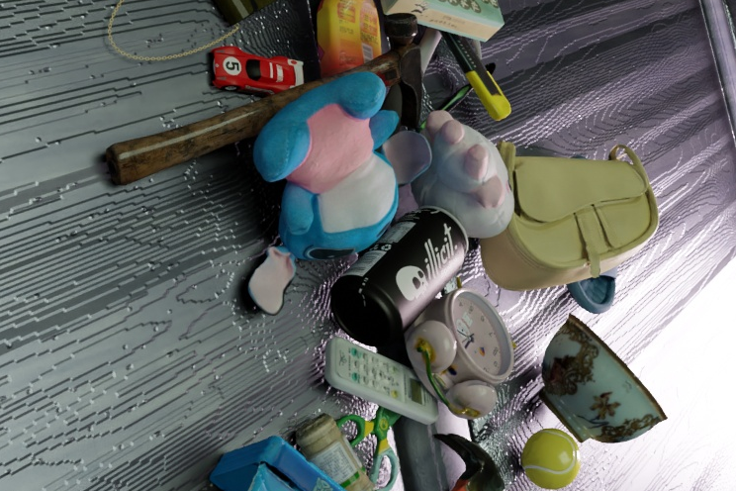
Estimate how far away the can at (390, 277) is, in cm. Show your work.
Edges: (453, 217), (347, 333)
Real span ≈ 15.4 cm
Apparent span = √((453 - 347)² + (333 - 217)²) = 157 px
Focal length ≈ 910 px
Depth = focal length × real span / apparent span = 910 × 15.4 / 157 = 89.3 cm
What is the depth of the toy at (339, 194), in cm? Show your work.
Edges: (247, 281), (430, 149)
Real span ≈ 20.0 cm
Apparent span = √((430 - 247)² + (281 - 149)²) = 226 px
Depth = focal length × real span / apparent span = 910 × 20.0 / 226 = 80.5 cm
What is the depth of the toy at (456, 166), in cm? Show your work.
Edges: (468, 125), (468, 236)
Real span ≈ 11.5 cm
Apparent span = 236 - 125 = 111 px
Depth = focal length × real span / apparent span = 910 × 11.5 / 111 = 94.3 cm
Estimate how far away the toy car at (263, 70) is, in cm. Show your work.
Edges: (211, 65), (304, 78)
Real span ≈ 8.7 cm
Apparent span = √((304 - 211)² + (78 - 65)²) = 94 px
Depth = focal length × real span / apparent span = 910 × 8.7 / 94 = 84.2 cm
